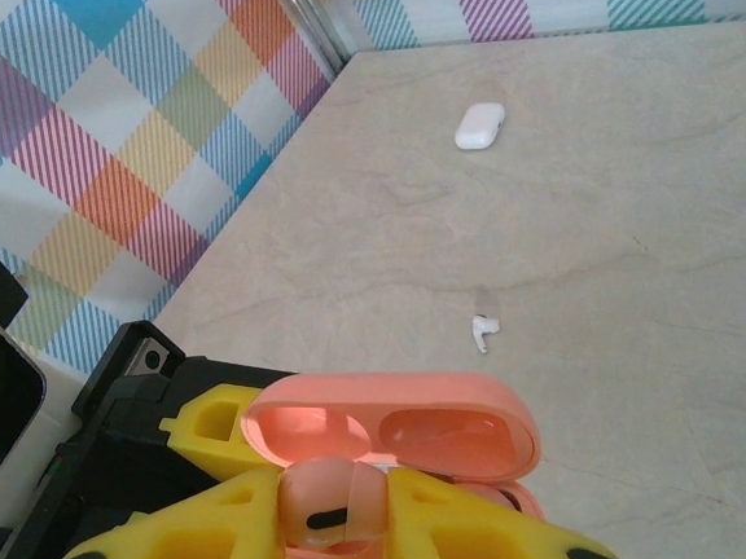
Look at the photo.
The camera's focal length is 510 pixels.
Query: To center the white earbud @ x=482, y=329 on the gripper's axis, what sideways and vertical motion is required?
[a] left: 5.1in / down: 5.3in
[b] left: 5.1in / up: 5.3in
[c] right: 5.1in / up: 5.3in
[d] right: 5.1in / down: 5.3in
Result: d
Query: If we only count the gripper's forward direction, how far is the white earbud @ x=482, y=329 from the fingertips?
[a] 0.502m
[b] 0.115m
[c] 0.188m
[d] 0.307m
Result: d
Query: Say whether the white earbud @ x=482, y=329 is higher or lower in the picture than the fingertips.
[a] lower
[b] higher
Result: b
